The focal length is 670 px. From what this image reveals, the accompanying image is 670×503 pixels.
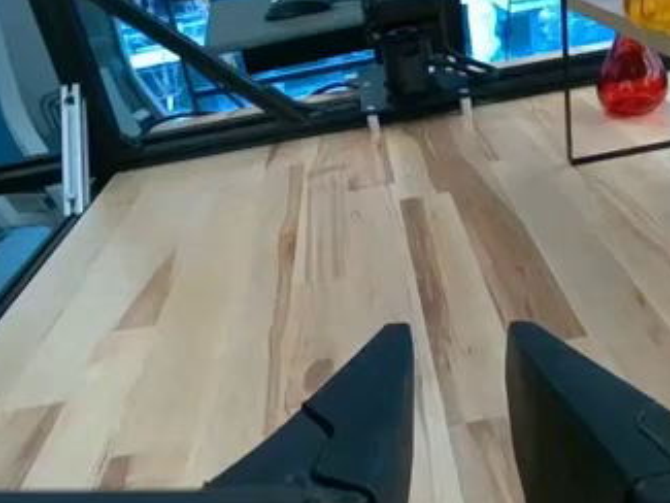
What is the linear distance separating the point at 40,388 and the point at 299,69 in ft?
2.627

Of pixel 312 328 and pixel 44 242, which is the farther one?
pixel 44 242

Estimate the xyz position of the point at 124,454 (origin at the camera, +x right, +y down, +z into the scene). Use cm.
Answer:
(-11.0, 10.7, 36.8)

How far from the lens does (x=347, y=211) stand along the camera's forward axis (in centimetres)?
58.0

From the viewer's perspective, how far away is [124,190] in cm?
74.4

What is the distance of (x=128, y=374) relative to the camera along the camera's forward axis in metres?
0.433

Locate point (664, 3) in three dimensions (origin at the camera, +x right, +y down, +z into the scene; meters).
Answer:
(0.178, -0.134, 0.344)

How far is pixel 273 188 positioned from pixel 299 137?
0.473 feet

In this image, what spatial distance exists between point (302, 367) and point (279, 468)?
13.46 inches

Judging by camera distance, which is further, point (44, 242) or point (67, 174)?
point (67, 174)

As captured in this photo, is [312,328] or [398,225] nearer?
[312,328]

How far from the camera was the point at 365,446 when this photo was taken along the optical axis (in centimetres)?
6.7

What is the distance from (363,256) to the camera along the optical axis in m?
0.503

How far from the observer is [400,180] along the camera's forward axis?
0.617 metres

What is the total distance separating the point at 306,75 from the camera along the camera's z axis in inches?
44.14

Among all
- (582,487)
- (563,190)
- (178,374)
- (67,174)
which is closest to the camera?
(582,487)

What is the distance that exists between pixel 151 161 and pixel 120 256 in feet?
0.791

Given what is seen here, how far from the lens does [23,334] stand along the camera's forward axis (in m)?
0.505

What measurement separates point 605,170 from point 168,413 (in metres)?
0.394

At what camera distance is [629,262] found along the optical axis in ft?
1.386

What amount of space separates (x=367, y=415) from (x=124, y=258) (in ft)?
1.794

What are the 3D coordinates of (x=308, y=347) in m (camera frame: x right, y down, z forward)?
(-0.015, 0.059, 0.419)

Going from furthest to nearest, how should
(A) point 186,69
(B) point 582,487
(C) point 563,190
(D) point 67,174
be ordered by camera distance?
(A) point 186,69, (D) point 67,174, (C) point 563,190, (B) point 582,487
